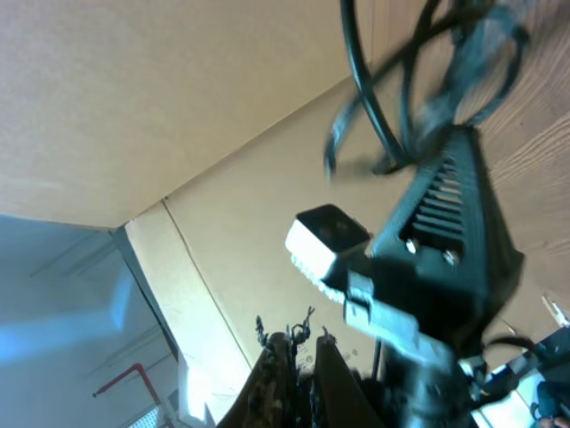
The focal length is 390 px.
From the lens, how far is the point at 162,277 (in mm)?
1056

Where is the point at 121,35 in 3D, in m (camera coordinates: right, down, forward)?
(-0.205, -0.225, 0.497)

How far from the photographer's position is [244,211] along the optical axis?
101.7 centimetres

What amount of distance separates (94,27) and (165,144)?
33.3 cm

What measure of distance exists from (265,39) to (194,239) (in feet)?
1.88

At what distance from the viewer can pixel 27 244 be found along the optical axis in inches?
125.37

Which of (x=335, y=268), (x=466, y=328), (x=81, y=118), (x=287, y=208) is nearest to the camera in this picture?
(x=466, y=328)

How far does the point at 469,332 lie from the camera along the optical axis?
17.3 centimetres

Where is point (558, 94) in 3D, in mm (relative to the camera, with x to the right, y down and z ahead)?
(310, -135, 413)

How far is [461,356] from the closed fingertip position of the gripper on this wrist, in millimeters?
104

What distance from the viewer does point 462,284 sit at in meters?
0.18

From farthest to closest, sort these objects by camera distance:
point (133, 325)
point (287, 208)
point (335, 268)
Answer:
point (133, 325) > point (287, 208) > point (335, 268)

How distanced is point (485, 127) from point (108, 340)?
365.5 cm

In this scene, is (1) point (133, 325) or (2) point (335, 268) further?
(1) point (133, 325)

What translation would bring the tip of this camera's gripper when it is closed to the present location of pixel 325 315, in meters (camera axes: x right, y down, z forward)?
(0.095, 0.214, 0.846)

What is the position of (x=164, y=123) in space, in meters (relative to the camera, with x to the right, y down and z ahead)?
(-0.219, -0.166, 0.719)

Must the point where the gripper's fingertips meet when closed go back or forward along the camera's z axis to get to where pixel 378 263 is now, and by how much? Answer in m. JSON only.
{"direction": "forward", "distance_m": 0.113}

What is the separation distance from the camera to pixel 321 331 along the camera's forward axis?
3.078 feet

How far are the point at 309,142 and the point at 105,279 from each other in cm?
321.1

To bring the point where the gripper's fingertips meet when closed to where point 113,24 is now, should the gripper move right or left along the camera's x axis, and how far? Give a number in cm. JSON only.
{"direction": "left", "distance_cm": 21.3}

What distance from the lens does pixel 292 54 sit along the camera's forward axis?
2.382 feet

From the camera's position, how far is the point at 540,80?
42.4 cm

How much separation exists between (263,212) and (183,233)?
226 mm

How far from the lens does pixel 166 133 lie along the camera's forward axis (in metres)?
0.75

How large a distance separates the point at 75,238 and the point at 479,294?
12.731 ft

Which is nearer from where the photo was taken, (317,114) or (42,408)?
(317,114)

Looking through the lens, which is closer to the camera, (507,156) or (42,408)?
(507,156)
